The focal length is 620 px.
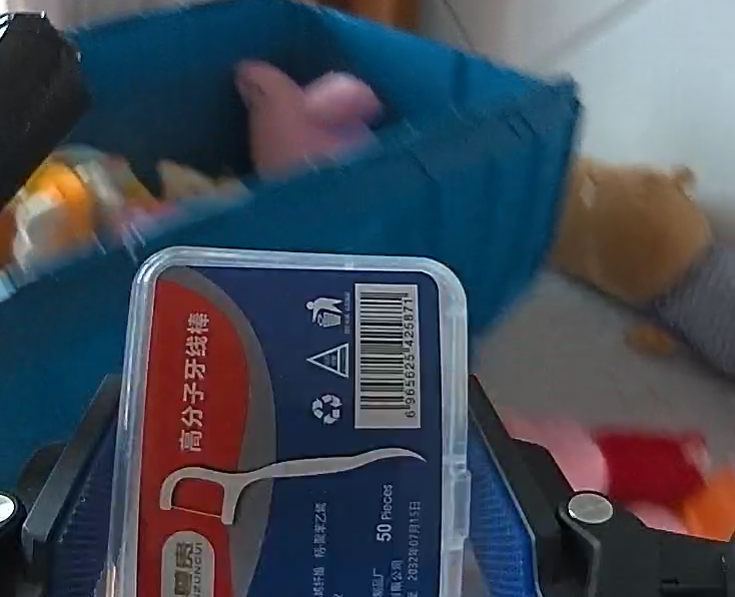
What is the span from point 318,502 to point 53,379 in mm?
187

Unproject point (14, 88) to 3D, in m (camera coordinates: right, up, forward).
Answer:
(-0.080, 0.046, 0.117)

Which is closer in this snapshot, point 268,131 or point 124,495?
point 124,495

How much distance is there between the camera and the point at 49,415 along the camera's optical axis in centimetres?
23.8

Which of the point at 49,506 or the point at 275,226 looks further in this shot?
the point at 275,226

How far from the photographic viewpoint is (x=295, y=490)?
3.51 inches

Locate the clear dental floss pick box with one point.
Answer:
(290, 493)

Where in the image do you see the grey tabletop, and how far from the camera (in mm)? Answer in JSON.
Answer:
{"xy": [684, 393], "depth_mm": 606}

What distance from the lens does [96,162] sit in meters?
0.496

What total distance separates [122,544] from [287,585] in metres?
0.026

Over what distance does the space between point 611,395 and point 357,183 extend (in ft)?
1.370

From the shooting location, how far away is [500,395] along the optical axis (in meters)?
0.599

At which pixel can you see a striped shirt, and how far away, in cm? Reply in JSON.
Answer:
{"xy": [714, 292], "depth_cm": 59.4}

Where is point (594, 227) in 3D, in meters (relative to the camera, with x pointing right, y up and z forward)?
(0.260, 0.074, 0.667)

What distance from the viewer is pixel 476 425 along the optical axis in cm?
9.8

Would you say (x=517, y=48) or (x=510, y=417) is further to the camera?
(x=517, y=48)

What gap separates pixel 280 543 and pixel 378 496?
1.6cm

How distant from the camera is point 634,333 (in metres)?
0.660

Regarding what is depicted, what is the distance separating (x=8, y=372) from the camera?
215 millimetres

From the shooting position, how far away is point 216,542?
85mm
